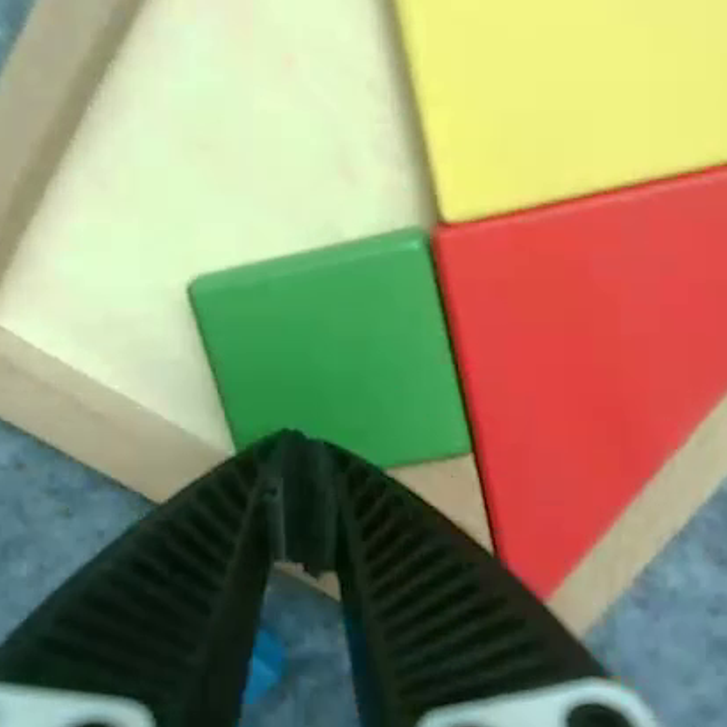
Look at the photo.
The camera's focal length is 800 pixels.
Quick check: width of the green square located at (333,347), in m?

0.035 m

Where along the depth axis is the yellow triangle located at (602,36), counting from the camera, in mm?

103 mm

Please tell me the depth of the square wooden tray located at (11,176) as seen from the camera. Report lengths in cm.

11.5 cm

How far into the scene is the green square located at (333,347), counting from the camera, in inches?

4.6 in

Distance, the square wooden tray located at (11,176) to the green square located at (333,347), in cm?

5.2 cm

